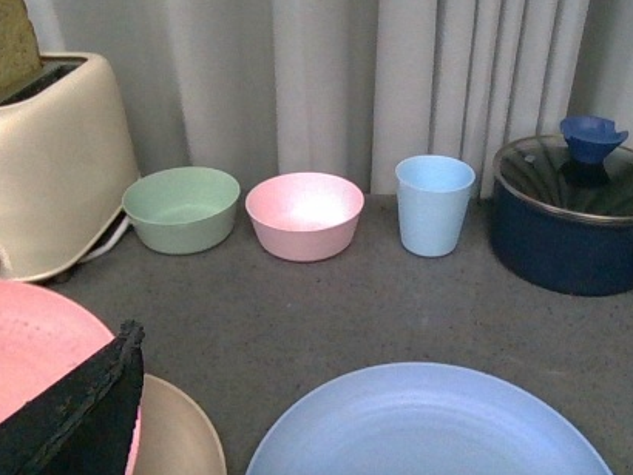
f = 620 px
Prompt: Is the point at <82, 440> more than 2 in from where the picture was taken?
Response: yes

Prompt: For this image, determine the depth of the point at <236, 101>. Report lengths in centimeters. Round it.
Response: roughly 66 cm

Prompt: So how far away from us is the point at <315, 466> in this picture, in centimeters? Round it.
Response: roughly 39 cm

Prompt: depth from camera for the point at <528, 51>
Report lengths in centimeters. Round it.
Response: roughly 59 cm

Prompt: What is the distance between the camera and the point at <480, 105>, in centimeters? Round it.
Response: roughly 62 cm

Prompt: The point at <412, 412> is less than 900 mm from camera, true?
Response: yes

